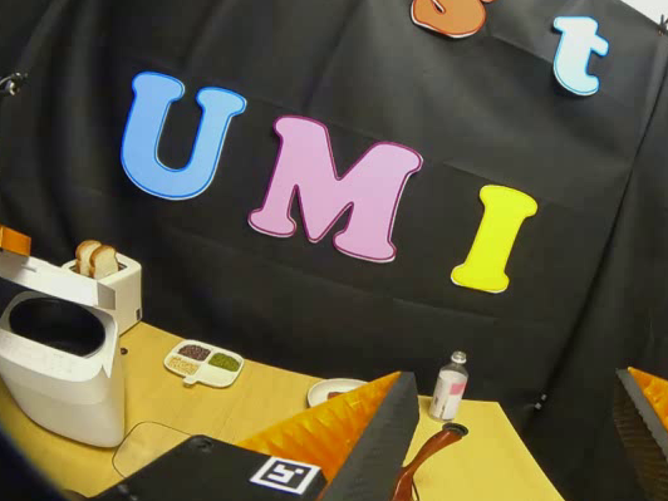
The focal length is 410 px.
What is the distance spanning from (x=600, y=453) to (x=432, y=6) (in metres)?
1.419

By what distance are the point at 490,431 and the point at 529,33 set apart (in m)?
1.147

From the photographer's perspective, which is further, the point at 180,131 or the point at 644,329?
the point at 180,131

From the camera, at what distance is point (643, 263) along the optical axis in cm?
80.7

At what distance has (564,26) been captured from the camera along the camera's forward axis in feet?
2.743

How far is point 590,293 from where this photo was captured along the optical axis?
0.958m

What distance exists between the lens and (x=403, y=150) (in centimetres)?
91.9

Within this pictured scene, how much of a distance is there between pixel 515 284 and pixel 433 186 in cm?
36.2

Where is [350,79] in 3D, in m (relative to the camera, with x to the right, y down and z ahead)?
(0.013, -0.454, 0.898)

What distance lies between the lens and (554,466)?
89.0 cm

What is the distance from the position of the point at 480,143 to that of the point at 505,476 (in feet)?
2.787

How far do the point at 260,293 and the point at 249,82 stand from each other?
571 mm

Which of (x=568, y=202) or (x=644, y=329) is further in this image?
(x=568, y=202)

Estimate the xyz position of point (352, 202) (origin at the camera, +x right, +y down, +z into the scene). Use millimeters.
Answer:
(43, -125, 950)

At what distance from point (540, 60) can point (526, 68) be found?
5.5 cm

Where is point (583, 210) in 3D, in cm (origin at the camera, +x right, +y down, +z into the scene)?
(66.3, -11.5, 92.4)

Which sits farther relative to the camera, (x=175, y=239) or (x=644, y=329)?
(x=175, y=239)

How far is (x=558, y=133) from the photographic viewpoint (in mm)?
895

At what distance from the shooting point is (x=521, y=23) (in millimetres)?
851

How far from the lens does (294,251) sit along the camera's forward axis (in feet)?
3.222

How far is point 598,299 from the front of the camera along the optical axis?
0.908 m
